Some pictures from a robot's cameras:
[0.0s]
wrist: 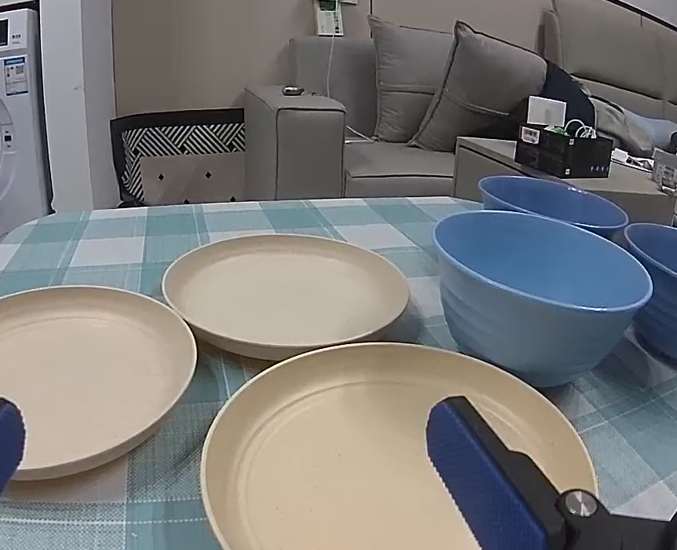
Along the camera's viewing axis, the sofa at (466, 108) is 1.48 m out.
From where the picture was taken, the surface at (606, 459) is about 0.26 m away.
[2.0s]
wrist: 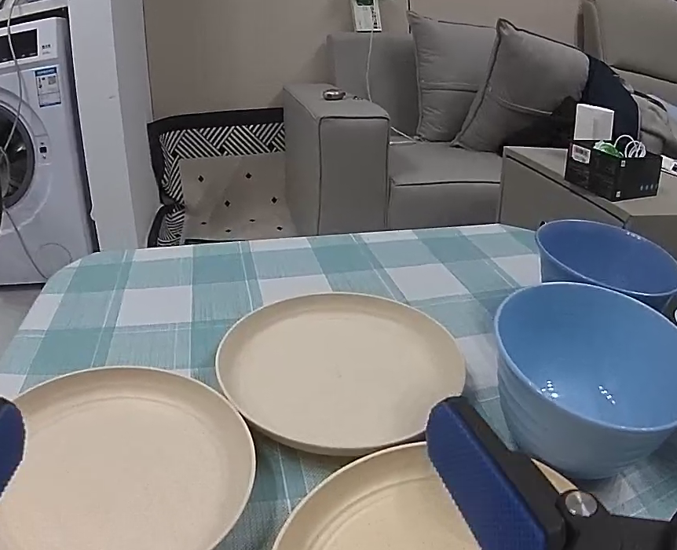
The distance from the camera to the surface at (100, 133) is 1.22 m.
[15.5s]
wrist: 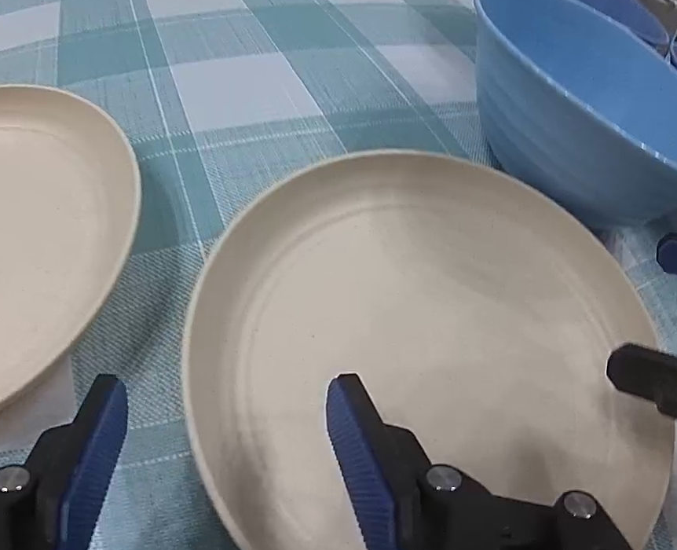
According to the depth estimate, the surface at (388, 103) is 0.29 m from the camera.
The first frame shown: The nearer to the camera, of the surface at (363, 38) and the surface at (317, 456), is the surface at (317, 456).
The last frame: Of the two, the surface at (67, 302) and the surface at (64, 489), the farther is the surface at (67, 302).
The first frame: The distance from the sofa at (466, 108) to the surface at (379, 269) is 1.24 m.
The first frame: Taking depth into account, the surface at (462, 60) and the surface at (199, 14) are 1.00 m apart.
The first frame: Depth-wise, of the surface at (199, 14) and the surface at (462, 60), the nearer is the surface at (462, 60).
